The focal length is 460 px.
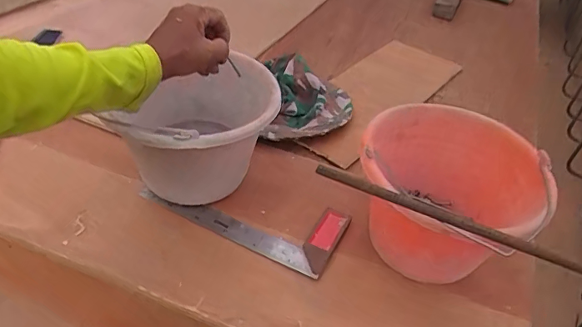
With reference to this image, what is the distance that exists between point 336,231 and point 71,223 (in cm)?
37.8

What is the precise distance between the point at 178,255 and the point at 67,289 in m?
0.17

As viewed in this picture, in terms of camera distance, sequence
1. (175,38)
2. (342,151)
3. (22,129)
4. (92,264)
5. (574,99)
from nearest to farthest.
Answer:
(22,129) → (175,38) → (92,264) → (342,151) → (574,99)

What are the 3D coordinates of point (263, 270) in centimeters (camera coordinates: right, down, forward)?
(-3.8, 14.5, 62.5)

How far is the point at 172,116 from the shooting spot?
78.6 centimetres

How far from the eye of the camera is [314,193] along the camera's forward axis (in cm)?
73.3

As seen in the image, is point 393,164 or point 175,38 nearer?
point 175,38

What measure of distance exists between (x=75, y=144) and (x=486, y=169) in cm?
64.6

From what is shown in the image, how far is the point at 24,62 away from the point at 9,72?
1.8 centimetres

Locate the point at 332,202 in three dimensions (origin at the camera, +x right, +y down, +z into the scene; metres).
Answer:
(0.064, 0.060, 0.715)

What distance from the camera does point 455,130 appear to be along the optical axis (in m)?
0.64

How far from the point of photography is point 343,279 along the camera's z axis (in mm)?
624

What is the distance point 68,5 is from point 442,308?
1.42m

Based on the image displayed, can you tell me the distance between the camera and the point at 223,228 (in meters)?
0.67

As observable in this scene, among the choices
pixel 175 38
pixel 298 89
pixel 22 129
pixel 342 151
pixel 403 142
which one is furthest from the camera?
pixel 298 89

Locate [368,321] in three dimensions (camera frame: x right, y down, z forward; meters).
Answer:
(0.099, 0.200, 0.588)

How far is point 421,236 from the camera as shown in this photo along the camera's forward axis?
0.61 m

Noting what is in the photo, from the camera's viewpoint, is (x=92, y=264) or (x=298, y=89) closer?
(x=92, y=264)

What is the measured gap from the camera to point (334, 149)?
81.1 cm

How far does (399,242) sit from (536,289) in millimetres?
219

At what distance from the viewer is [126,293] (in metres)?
0.61

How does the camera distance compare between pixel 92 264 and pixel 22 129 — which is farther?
pixel 92 264

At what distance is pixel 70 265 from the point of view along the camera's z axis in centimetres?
62.2
